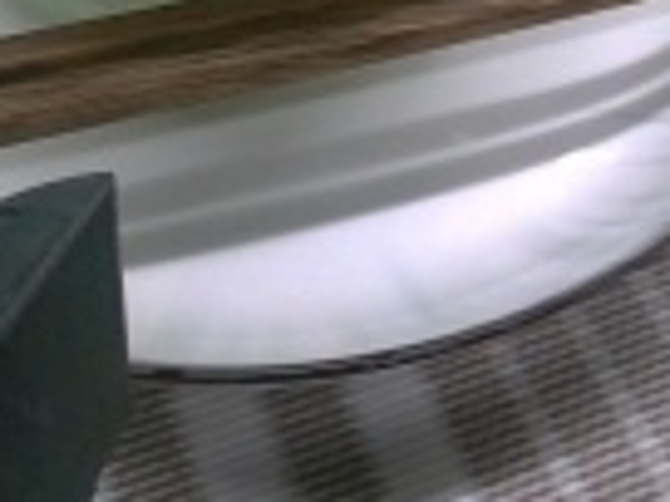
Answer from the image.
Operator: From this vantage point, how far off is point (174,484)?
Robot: Its depth is about 145 mm.
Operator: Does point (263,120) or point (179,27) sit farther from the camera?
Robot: Point (263,120) is further away.
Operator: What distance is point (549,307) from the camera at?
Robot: It's 123 mm away.
